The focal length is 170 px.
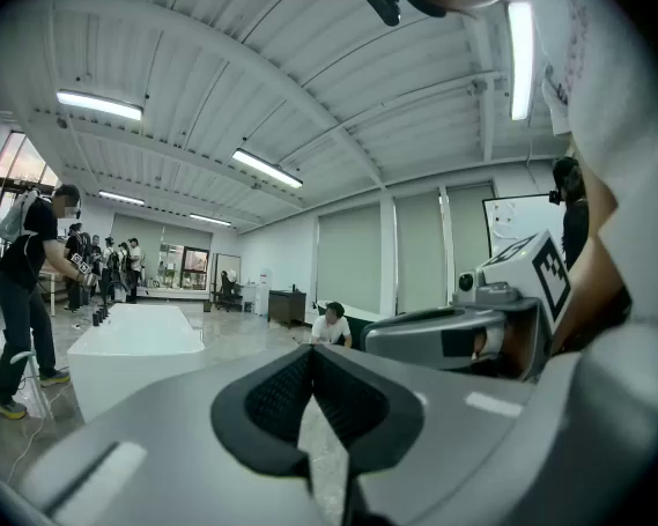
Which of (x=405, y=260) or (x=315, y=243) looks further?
(x=315, y=243)

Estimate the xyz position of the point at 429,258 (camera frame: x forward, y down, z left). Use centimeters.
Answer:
(254.1, -7.3, -156.3)

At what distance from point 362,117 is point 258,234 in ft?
14.144

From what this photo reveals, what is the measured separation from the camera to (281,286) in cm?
423.6

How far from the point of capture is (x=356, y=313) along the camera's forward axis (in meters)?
2.421

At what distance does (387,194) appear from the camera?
2891 mm

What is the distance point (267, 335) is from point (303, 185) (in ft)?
9.319

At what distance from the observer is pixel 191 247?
13.641ft

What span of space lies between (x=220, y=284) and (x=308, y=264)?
106.76 inches

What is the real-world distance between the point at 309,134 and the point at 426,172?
5.796 ft

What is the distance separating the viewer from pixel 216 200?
3.592m

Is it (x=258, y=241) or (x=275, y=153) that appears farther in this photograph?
(x=258, y=241)

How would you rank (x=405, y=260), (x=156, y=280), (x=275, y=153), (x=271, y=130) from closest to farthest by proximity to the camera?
(x=271, y=130)
(x=275, y=153)
(x=405, y=260)
(x=156, y=280)

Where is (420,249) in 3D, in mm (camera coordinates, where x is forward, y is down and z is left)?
(2637, -221, -1455)

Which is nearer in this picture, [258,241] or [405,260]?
[405,260]

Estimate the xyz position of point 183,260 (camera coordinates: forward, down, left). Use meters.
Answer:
(3.940, -0.073, 4.057)

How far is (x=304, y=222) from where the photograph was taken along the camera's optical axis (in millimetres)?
4027

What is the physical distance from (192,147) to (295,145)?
1.565 meters

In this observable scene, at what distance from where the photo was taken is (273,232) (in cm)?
465.1

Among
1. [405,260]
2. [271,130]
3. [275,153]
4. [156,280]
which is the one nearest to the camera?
[271,130]

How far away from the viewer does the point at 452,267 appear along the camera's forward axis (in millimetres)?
2294

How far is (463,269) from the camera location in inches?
88.00

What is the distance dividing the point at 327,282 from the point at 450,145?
3153 mm
